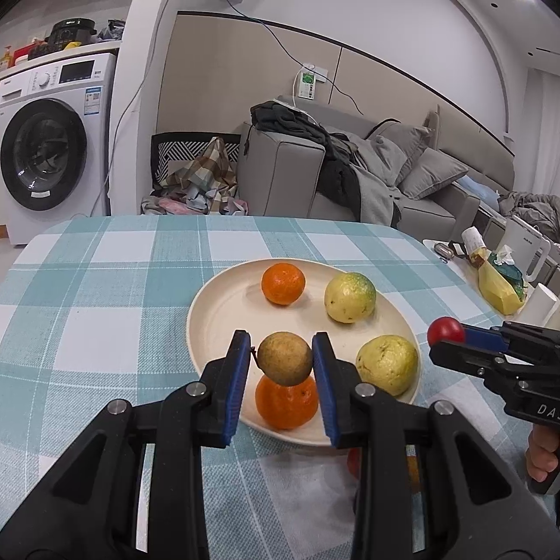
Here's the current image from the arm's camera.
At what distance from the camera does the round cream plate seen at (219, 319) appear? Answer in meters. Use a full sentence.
In this image, the depth of the round cream plate seen at (219, 319) is roughly 0.219 meters.
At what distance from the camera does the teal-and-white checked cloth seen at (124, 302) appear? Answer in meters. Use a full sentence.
In this image, the depth of the teal-and-white checked cloth seen at (124, 302) is roughly 0.217 meters.
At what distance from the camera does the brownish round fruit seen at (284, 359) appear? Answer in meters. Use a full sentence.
In this image, the depth of the brownish round fruit seen at (284, 359) is roughly 0.109 meters.
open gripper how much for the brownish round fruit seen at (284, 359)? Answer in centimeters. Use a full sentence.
The breadth of the brownish round fruit seen at (284, 359) is about 2.6 centimeters.
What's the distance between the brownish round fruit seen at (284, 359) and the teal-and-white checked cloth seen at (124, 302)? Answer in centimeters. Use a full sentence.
The teal-and-white checked cloth seen at (124, 302) lies at a distance from the brownish round fruit seen at (284, 359) of about 18.3 centimeters.
